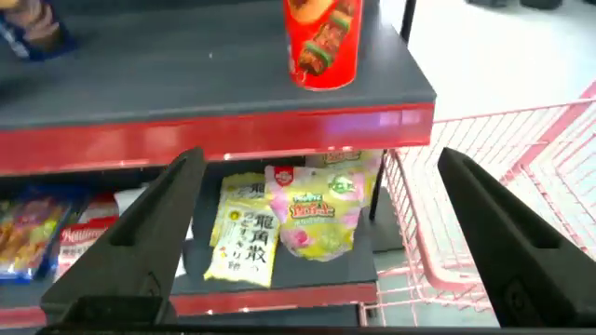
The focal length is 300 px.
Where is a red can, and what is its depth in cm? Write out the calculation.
Location: (323, 21)
Opposite edges: (290, 45), (358, 45)
Apparent size = 358 - 290 = 68 px
Physical size ≈ 5.9 cm
Depth = focal length * physical size / apparent size = 300 * 5.9 / 68 = 26.0 cm
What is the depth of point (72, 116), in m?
0.270
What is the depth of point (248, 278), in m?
0.592
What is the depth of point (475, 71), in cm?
198.6
